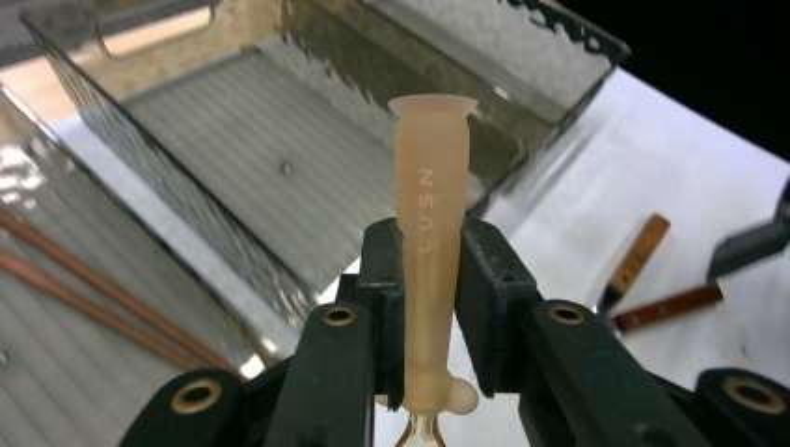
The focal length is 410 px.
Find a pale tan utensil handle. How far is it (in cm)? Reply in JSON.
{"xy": [429, 224], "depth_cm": 8.5}
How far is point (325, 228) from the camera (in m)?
0.27
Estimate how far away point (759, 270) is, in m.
0.33
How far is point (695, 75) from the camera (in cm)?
73.7
